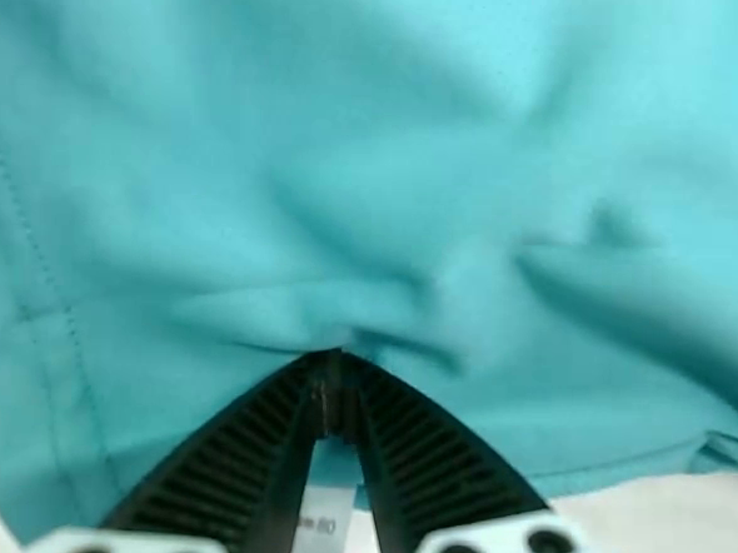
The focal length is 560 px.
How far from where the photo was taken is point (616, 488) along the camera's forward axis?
140 millimetres

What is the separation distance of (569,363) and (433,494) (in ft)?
0.209

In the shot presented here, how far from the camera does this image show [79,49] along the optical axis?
0.358ft

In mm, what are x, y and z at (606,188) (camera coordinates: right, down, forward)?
(50, -18, 119)

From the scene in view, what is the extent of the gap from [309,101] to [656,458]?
11.8 cm

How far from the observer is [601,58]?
11.1 centimetres

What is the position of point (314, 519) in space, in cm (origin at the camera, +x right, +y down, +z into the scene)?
(-1.4, 6.1, 14.2)

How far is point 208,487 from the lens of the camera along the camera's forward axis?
88 millimetres

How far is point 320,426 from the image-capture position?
0.392ft

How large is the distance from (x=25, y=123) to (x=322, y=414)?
8.5cm

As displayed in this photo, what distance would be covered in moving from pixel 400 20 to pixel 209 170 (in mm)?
49

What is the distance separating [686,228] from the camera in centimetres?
12.2

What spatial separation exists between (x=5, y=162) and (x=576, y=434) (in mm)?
142

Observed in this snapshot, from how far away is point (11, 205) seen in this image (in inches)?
4.75

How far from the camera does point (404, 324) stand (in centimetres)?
12.7

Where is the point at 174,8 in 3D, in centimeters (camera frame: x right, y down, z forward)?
(-3.7, -5.1, 10.8)

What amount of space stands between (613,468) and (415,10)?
11.5 cm

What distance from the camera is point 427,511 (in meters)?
0.083
